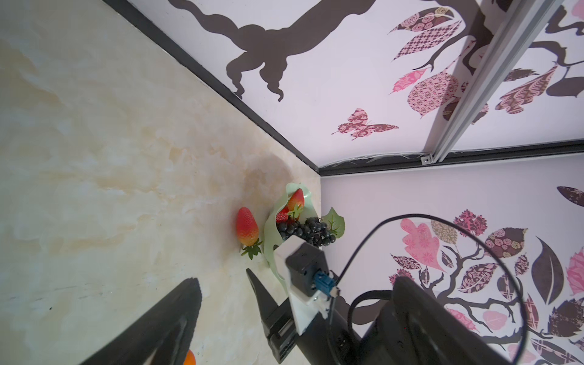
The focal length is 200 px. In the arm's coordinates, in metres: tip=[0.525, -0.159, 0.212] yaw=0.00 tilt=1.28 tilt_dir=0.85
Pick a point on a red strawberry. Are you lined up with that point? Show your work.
Red strawberry: pixel (246, 226)
Spot straight below the gripper: (76, 274)
Offset right in the image ~ 0.188 m
Offset up in the image ~ 0.052 m
Image right, in the arm's axes = (cos(yaw), sin(yaw)) = (cos(0.00), sin(0.00)) = (1.000, 0.000)
Image up, in the arm's axes = (-sin(yaw), cos(yaw)) = (0.000, 1.000)
Move = offset right * image right + offset up * image up = 0.188 * (1.000, 0.000) + 0.052 * (0.000, 1.000) = (0.188, 0.052) m
New position = tip + move = (0.525, -0.159) + (0.188, 0.052) = (0.713, -0.107) m
Distance to move = sqrt(0.188**2 + 0.052**2) = 0.195 m
Lined up (within 0.02 m)? 0.195 >= 0.02, so no
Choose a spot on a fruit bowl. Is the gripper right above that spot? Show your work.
Fruit bowl: pixel (272, 237)
Spot straight below the gripper: (76, 274)
Offset right in the image ~ 0.244 m
Offset up in the image ~ 0.037 m
Image right, in the arm's axes = (cos(yaw), sin(yaw)) = (cos(0.00), sin(0.00)) = (1.000, 0.000)
Image up, in the arm's axes = (-sin(yaw), cos(yaw)) = (0.000, 1.000)
Move = offset right * image right + offset up * image up = 0.244 * (1.000, 0.000) + 0.037 * (0.000, 1.000) = (0.244, 0.037) m
New position = tip + move = (0.525, -0.159) + (0.244, 0.037) = (0.769, -0.122) m
Distance to move = sqrt(0.244**2 + 0.037**2) = 0.247 m
Lined up (within 0.02 m)? 0.247 >= 0.02, so no
